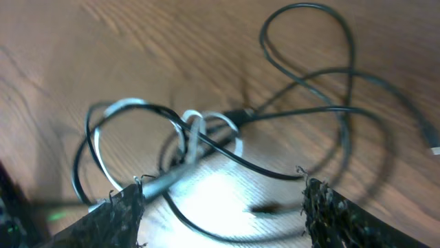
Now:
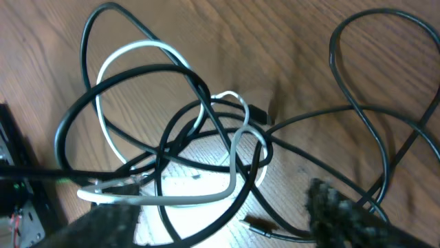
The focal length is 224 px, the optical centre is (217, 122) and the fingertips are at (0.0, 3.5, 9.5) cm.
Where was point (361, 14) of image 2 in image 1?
[275, 13]
